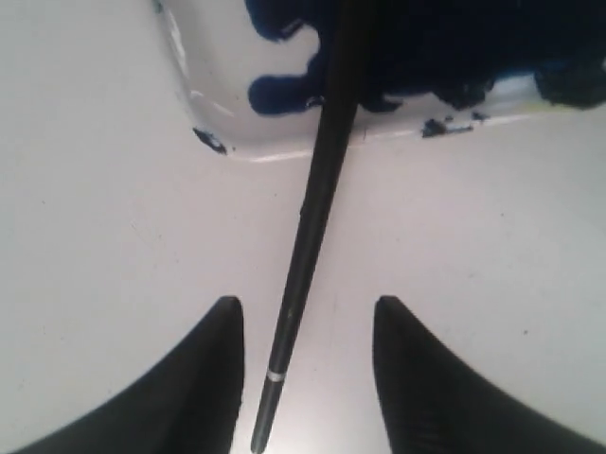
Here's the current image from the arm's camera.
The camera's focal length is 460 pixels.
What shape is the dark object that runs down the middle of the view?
It is long, thin and rod-like, narrowing towards its lower end.
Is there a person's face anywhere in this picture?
No, there isn't.
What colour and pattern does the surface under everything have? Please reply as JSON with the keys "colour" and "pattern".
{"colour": "white", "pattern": "plain"}
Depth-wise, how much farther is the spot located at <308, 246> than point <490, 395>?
roughly 13.7 cm
